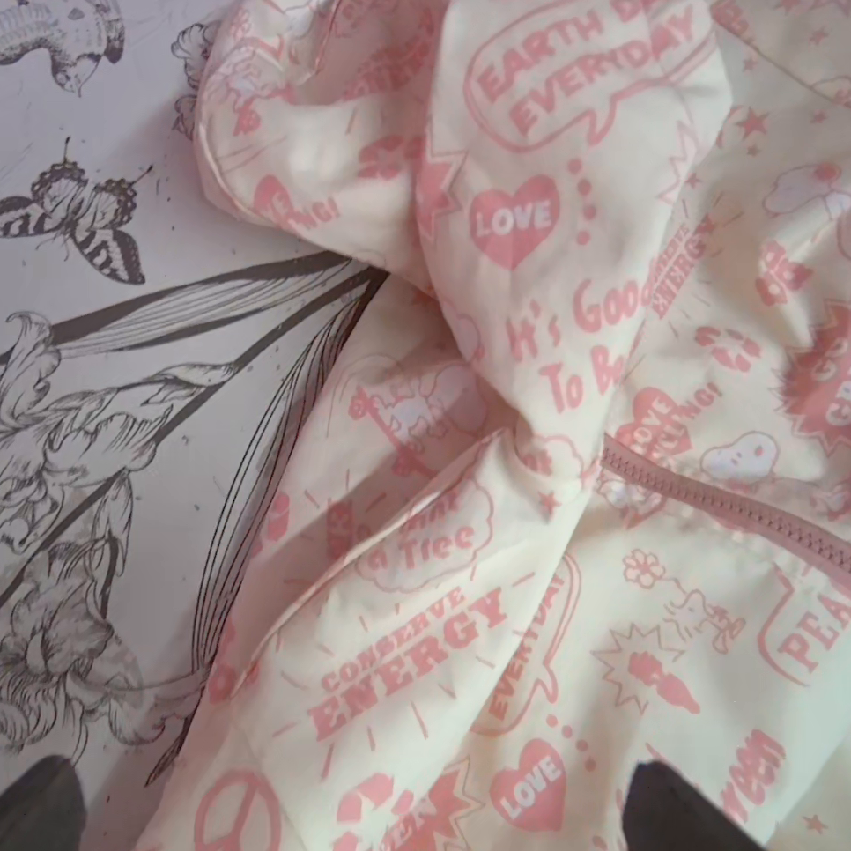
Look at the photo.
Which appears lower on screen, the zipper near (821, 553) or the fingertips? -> The fingertips are lower in the image.
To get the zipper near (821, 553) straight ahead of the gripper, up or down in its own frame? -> Move the gripper down.
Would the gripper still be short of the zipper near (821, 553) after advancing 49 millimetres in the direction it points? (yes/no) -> Yes.
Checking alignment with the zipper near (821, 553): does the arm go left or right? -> From what I can see, right.
